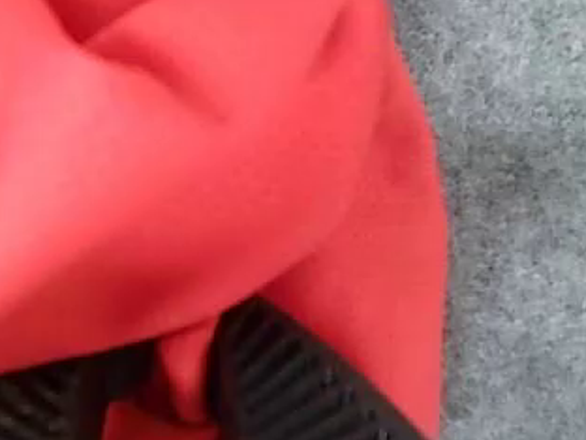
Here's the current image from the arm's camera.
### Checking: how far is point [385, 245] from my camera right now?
0.132 m

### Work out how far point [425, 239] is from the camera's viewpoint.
0.135 m

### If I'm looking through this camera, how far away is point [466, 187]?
0.152 m

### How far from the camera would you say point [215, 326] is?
0.121 m

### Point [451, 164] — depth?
0.152 m

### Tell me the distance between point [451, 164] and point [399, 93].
0.029 m

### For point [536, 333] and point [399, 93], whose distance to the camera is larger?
Point [536, 333]

